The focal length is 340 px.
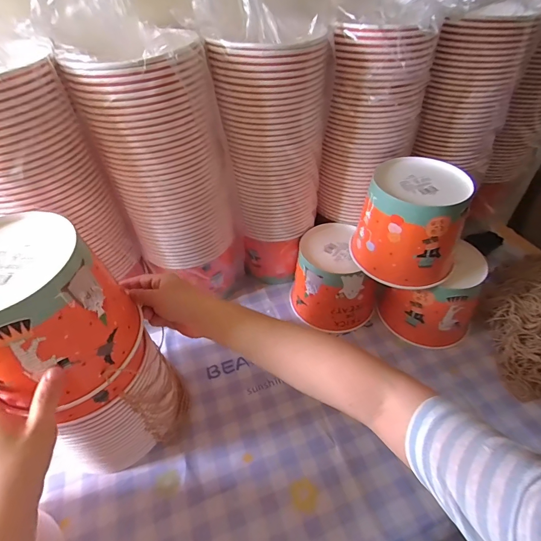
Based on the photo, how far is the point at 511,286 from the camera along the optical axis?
61.0 centimetres

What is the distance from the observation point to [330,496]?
1.435 ft

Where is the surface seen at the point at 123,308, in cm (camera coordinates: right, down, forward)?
(-15.8, 4.0, 36.8)

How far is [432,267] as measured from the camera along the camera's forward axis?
1.557ft

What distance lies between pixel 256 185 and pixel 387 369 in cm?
32.4

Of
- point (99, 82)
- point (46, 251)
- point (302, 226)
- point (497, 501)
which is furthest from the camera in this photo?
point (302, 226)

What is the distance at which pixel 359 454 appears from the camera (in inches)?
18.54

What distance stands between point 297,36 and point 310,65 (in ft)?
0.14

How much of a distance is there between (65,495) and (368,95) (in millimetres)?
664

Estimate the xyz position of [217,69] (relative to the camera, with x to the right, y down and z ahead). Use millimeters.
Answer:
(-65, -249, 410)

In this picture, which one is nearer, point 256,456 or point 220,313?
point 220,313

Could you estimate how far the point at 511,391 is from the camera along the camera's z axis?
532 mm

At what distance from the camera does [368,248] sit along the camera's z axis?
19.77 inches

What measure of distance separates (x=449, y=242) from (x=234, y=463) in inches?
16.56

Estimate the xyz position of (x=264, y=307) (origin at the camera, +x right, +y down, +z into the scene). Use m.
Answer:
(-0.010, 0.072, 0.665)

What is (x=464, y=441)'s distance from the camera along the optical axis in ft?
0.88

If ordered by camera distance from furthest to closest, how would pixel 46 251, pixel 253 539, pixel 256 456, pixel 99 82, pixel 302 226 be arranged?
pixel 302 226 > pixel 256 456 > pixel 253 539 > pixel 99 82 > pixel 46 251

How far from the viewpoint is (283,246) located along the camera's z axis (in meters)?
0.61

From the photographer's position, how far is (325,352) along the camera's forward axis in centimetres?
34.4

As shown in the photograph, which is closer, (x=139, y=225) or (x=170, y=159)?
(x=170, y=159)

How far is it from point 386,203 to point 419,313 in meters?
0.21

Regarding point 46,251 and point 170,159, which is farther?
point 170,159

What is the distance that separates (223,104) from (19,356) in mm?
358
